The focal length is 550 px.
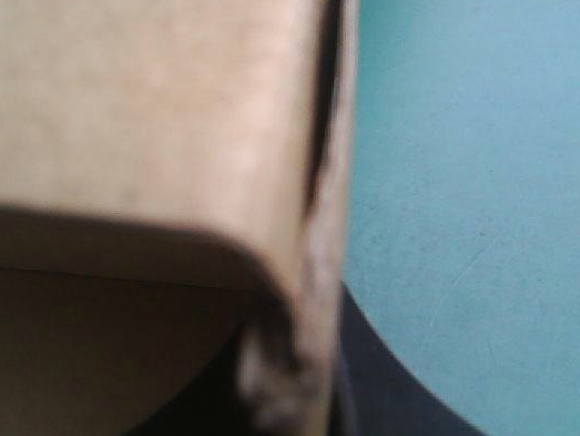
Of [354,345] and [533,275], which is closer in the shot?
[354,345]

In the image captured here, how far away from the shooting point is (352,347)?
9.1cm

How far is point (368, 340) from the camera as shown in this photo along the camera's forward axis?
0.095m

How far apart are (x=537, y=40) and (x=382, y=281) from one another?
0.201 m

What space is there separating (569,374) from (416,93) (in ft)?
0.542

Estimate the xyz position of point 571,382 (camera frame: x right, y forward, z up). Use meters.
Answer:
(0.116, 0.233, -0.067)

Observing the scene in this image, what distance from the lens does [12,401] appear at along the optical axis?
0.691ft

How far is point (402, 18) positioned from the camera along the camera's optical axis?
0.349 metres

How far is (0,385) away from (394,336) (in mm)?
155

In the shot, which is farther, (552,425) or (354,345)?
(552,425)

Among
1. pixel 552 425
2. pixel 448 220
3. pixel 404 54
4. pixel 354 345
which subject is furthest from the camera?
pixel 404 54

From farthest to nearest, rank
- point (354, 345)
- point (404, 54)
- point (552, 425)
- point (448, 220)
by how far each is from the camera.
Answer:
1. point (404, 54)
2. point (448, 220)
3. point (552, 425)
4. point (354, 345)

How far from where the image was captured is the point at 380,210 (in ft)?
0.903

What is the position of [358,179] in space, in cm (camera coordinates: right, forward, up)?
(3.6, 28.4, 2.0)

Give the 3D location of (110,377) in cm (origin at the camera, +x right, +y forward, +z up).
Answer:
(-6.8, 21.4, -6.0)

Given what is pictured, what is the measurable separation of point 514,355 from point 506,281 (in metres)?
0.034

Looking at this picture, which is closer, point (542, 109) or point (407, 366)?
point (407, 366)

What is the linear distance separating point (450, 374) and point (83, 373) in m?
0.146

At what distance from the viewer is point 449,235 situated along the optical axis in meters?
0.268

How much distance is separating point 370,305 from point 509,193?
9.8 cm

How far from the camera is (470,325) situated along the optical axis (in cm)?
24.5

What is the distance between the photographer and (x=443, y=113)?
308 mm

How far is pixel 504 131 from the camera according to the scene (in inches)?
11.89
